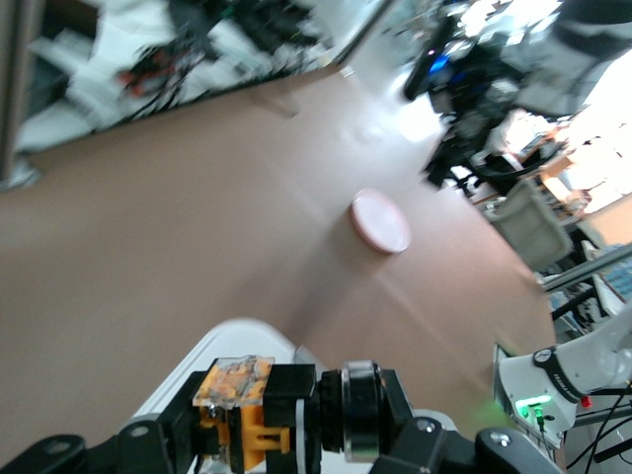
If you measured from the camera, would pixel x=12, y=138 or pixel x=448, y=296 be closer? Answer in a sentence.
Answer:
Between pixel x=12, y=138 and pixel x=448, y=296, the one closer to the camera is pixel x=12, y=138.
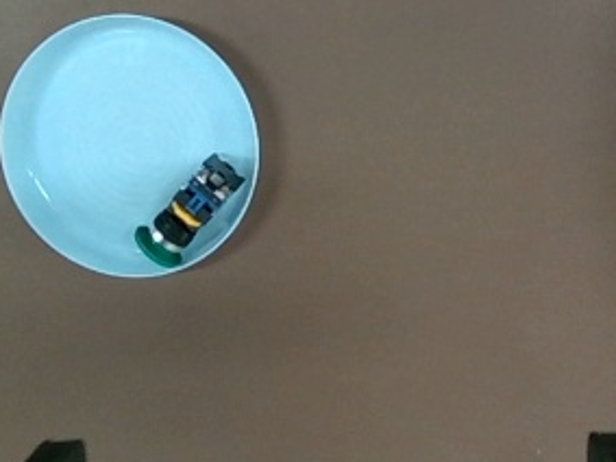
If you measured from the camera, would pixel x=196, y=415 or pixel x=419, y=75 be closer? Answer in a sentence.
Answer:
Between pixel x=196, y=415 and pixel x=419, y=75, the one closer to the camera is pixel x=419, y=75.
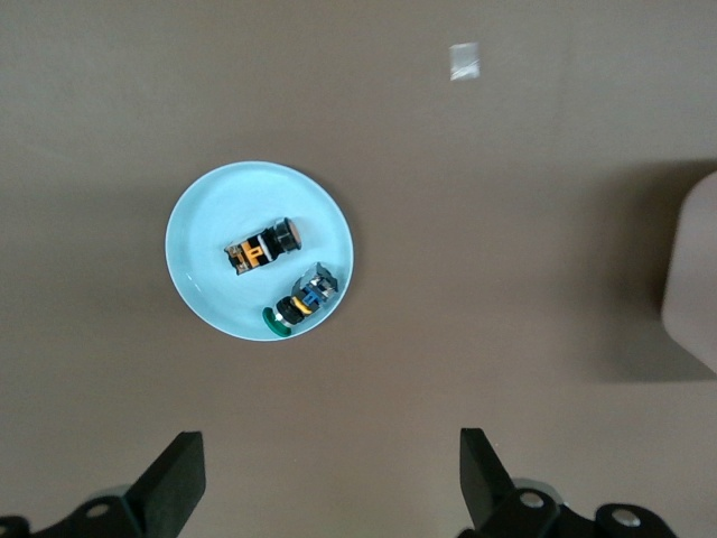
If you measured from the camera, would pixel x=184, y=92 or pixel x=540, y=274 be closer? Answer in a sentence.
Answer:
Between pixel x=184, y=92 and pixel x=540, y=274, the one closer to the camera is pixel x=184, y=92.
